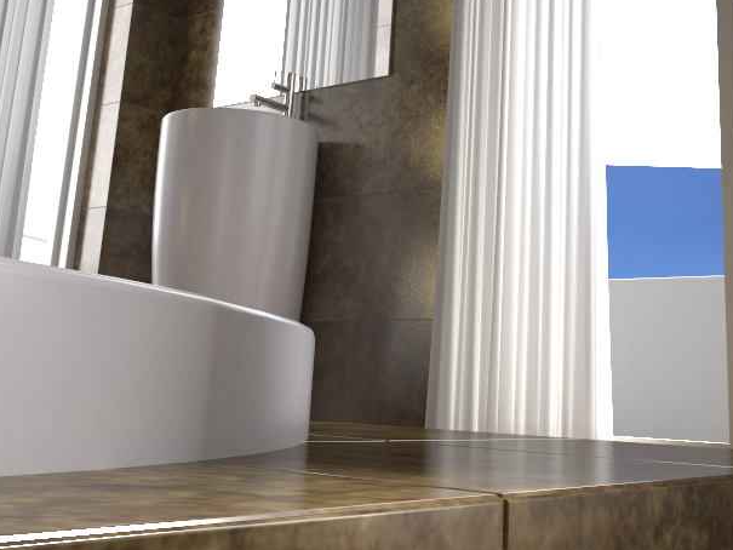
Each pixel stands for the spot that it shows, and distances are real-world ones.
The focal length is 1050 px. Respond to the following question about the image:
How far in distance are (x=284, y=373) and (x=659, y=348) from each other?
4676mm

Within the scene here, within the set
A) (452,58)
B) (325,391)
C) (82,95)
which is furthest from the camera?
(82,95)

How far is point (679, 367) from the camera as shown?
200 inches

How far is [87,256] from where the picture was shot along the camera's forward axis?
11.6 ft

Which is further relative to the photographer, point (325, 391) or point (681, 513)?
point (325, 391)

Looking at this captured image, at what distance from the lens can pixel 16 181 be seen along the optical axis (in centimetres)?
320

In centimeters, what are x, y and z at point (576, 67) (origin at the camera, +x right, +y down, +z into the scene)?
(53, -53, 260)

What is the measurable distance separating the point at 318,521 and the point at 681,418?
16.2 feet

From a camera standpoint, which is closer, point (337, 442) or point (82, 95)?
point (337, 442)

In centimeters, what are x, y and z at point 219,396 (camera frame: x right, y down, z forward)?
(-8, 7, 61)

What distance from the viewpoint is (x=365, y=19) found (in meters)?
3.12

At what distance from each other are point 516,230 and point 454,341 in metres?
0.33

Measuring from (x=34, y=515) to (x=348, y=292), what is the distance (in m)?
2.72

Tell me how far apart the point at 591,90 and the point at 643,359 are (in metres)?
2.90

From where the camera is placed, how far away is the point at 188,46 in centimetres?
368

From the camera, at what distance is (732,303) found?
7.90 ft

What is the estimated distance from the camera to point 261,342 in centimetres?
67

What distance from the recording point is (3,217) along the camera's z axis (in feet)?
10.4

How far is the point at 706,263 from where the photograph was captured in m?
16.6

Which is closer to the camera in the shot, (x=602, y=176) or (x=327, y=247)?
(x=602, y=176)

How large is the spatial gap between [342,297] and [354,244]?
0.51 feet

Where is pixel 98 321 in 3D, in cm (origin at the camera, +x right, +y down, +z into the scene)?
(-12, 2, 50)

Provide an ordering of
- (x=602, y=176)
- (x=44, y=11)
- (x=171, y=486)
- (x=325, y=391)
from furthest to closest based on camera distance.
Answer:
1. (x=44, y=11)
2. (x=325, y=391)
3. (x=602, y=176)
4. (x=171, y=486)
